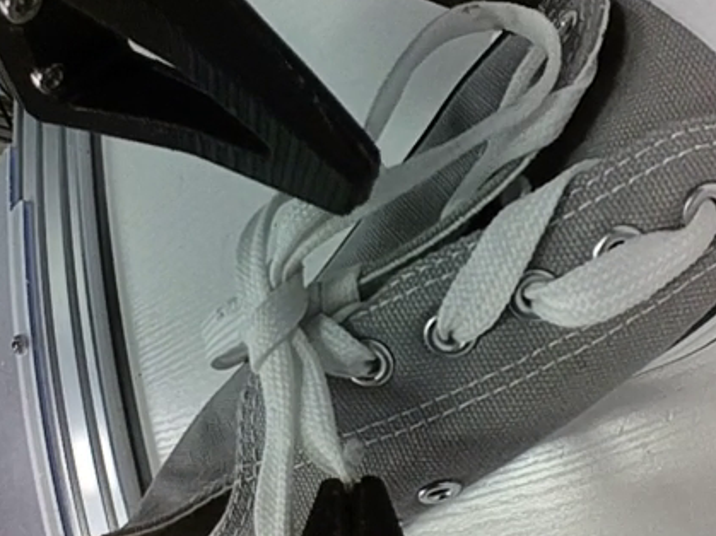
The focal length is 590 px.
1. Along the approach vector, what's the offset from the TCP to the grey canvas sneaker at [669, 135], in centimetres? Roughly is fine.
Roughly 2 centimetres ahead of the tips.
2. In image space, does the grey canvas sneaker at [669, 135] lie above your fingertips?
Yes.
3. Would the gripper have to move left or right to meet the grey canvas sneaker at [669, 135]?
My answer: right.
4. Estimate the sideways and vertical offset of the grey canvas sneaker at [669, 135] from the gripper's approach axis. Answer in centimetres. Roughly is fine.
Move 5 centimetres right and 6 centimetres up.
